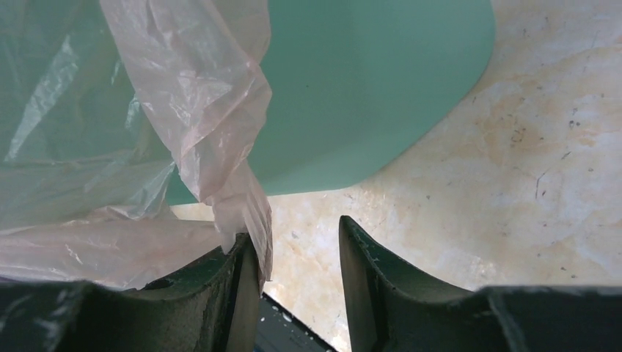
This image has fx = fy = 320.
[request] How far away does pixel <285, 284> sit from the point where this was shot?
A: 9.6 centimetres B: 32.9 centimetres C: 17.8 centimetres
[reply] B: 32.9 centimetres
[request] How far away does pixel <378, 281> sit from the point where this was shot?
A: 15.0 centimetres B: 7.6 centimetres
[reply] B: 7.6 centimetres
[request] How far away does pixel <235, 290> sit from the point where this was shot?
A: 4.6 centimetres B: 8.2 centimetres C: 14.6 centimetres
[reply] B: 8.2 centimetres
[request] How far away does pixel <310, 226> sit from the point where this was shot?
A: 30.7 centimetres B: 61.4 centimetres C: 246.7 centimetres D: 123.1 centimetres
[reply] A: 30.7 centimetres
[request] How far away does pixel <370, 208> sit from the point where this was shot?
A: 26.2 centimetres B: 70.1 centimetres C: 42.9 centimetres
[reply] A: 26.2 centimetres
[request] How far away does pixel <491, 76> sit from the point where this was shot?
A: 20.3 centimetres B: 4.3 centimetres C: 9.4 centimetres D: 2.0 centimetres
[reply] A: 20.3 centimetres
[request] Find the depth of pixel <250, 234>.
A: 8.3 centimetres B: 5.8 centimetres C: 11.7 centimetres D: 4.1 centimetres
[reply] C: 11.7 centimetres
